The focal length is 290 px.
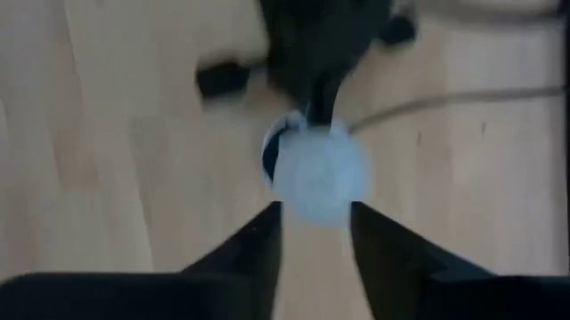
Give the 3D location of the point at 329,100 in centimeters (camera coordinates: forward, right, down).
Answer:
(25.7, 3.8, -5.5)

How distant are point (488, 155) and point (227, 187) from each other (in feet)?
0.948

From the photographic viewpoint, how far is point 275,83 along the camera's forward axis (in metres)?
0.241

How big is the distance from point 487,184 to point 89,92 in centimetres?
44.9

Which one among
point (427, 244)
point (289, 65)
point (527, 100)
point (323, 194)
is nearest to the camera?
point (427, 244)

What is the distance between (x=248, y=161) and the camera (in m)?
0.316

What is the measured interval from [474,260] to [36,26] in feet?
1.795

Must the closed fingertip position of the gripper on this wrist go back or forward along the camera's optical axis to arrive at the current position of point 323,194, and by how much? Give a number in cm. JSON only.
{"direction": "forward", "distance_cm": 6.6}

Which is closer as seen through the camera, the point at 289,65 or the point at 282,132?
the point at 289,65

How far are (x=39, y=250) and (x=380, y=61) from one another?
431 millimetres

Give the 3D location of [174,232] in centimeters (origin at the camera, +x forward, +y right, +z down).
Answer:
(32.1, -12.5, 7.8)

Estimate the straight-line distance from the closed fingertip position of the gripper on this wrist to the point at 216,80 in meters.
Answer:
0.157

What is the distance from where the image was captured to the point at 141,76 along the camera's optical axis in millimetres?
310

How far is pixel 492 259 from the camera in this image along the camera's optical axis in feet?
1.075

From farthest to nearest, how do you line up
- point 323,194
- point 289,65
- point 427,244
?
point 289,65 > point 323,194 > point 427,244

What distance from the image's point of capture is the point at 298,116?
309 millimetres

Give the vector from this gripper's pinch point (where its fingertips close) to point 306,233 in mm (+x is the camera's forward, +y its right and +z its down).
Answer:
(214, 12, 61)

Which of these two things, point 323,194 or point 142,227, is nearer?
point 323,194

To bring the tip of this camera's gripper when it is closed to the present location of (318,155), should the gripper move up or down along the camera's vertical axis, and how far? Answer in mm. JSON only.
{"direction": "up", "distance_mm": 23}

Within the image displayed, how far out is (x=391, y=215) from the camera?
323 mm

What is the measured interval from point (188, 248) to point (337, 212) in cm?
21.2

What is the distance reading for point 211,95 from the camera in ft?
0.740

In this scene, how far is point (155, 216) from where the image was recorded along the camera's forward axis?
0.320 meters

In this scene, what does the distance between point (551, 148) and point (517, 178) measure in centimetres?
4.7

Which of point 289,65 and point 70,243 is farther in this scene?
point 70,243

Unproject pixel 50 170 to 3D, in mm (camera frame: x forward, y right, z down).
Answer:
(317, -262, 9)

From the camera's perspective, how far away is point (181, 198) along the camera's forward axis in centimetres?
31.8
